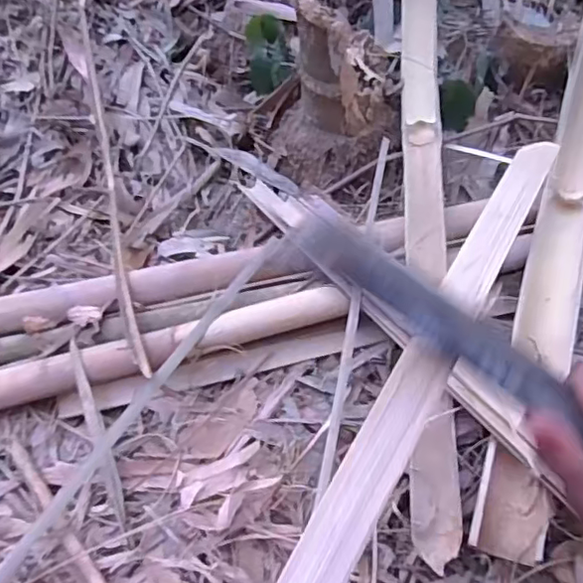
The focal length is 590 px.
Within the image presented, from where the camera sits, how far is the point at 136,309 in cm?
74.5

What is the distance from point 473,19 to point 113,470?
835 millimetres

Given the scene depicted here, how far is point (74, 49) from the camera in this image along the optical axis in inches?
42.74

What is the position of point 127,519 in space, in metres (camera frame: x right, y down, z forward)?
(-0.162, 0.227, 0.639)

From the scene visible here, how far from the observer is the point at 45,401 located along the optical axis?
2.402 ft

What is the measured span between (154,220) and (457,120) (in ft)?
1.53

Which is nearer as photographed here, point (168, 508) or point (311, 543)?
point (311, 543)

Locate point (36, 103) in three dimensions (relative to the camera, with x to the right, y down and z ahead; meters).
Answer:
(-0.430, -0.322, 1.025)

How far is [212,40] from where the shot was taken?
104.3 cm

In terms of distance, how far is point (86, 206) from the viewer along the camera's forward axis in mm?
941

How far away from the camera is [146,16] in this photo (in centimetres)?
114.2

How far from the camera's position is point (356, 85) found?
0.77 meters

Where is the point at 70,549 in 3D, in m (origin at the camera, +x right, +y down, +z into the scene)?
(-0.212, 0.248, 0.625)

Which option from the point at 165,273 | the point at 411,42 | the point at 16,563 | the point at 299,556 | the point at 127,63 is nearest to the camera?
the point at 299,556

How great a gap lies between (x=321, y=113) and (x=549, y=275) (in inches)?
14.65

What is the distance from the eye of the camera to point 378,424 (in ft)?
0.84

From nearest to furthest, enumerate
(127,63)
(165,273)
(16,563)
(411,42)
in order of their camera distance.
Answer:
(16,563) → (165,273) → (411,42) → (127,63)

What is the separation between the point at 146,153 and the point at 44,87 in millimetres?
247

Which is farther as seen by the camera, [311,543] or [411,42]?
[411,42]

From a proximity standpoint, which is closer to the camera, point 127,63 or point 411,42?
point 411,42

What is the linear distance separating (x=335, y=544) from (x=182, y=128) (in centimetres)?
87.3

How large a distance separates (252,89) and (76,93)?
0.30 m

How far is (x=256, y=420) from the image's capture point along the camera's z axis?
689mm
